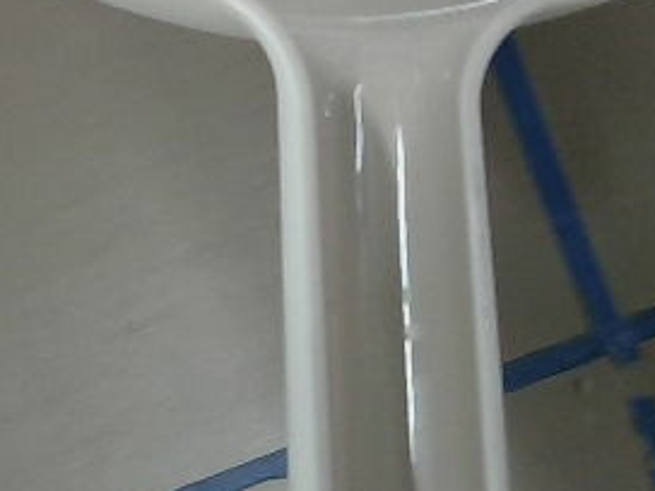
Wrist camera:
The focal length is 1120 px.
point [547, 148] distance from viewpoint = 14.4 inches
point [547, 148] → point [150, 114] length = 5.2 inches
viewer distance to point [205, 71] = 14.5 inches
